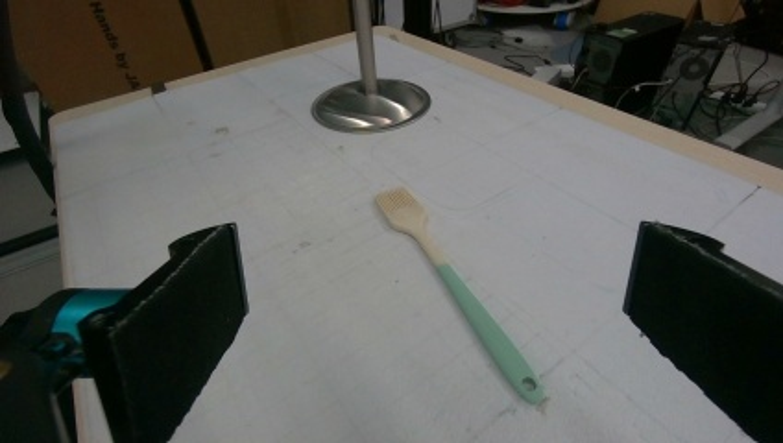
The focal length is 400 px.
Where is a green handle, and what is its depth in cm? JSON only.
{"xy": [510, 360], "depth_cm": 22.9}
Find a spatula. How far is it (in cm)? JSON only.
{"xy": [403, 211], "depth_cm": 33.2}
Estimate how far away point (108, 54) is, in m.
1.657
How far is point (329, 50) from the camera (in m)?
0.664
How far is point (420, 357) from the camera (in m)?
0.240
